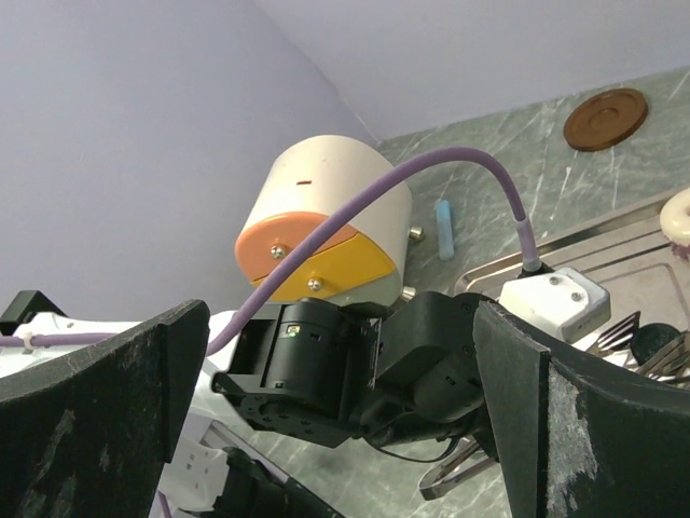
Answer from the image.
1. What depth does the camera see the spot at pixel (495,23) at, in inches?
28.2
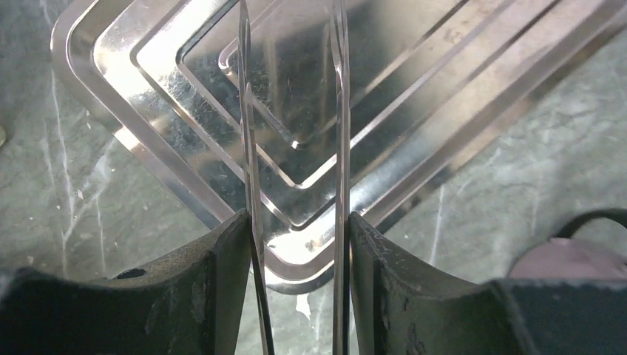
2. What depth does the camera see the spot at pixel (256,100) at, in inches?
9.0
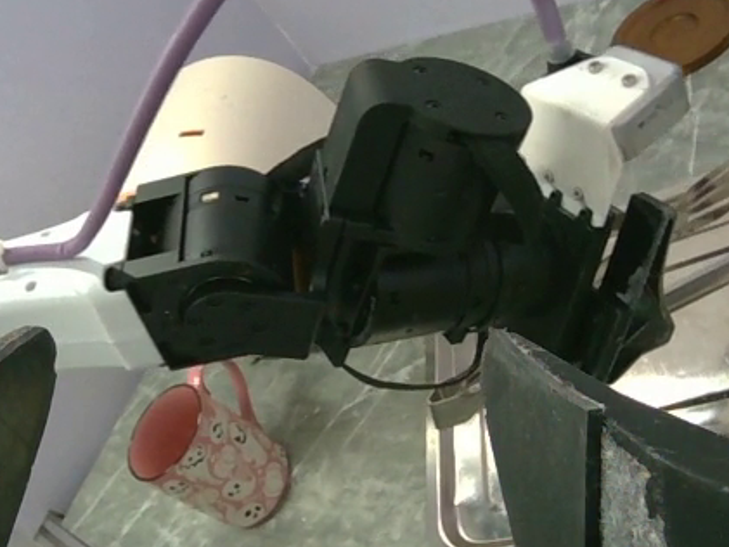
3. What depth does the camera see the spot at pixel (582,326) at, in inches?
14.8
